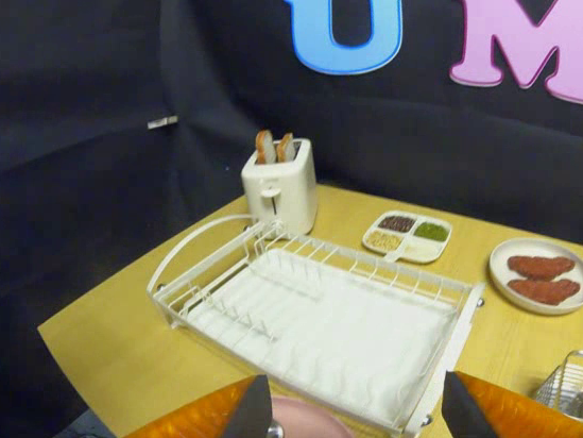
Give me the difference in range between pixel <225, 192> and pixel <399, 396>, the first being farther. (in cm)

Pixel <225, 192> is 85.2 centimeters farther back.

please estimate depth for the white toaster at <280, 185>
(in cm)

Looks like 64.0 centimeters.

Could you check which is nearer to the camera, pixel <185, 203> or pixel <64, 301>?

That's pixel <64, 301>.

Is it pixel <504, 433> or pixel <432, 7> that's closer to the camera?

Pixel <504, 433>, by the look of it.

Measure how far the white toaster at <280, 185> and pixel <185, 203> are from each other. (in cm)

69.1 centimeters

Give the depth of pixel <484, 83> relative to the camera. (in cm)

It's about 61.0 centimeters away.

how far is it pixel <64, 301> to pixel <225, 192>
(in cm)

About 70.8 centimeters apart.

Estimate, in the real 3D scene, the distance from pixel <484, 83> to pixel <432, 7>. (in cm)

Roughly 23.1 centimeters.

